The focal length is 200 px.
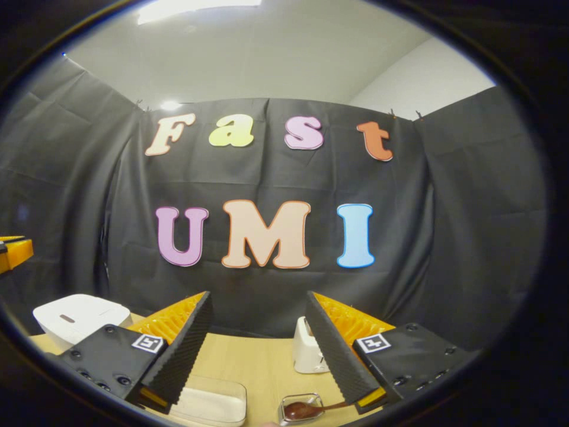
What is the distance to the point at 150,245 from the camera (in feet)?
2.22

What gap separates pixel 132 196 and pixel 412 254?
1344 mm

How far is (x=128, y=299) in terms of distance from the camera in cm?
59.0

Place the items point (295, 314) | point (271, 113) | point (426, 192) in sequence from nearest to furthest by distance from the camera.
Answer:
point (295, 314) → point (426, 192) → point (271, 113)

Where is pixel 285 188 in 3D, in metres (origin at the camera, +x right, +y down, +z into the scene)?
(0.007, -0.120, 0.788)

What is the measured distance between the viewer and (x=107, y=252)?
65.6 cm

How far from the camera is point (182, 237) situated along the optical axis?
2.295ft

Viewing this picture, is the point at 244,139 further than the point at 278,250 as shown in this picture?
Yes

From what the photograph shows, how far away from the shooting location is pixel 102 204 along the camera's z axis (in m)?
0.67

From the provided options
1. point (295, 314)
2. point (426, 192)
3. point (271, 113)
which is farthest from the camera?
point (271, 113)

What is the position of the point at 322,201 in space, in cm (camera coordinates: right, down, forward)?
(16.3, -5.5, 79.1)

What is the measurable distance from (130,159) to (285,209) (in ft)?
2.97

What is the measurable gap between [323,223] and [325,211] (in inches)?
2.39

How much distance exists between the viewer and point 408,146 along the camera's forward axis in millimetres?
917

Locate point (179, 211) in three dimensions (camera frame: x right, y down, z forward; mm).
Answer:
(-447, -12, 721)

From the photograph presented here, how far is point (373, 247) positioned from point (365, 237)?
6.0 centimetres

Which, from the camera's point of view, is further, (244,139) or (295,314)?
(244,139)

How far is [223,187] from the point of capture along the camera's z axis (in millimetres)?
757

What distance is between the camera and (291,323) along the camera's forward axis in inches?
26.37

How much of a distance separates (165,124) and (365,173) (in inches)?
44.72

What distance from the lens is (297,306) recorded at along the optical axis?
0.68 meters

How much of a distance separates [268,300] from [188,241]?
42.6 cm
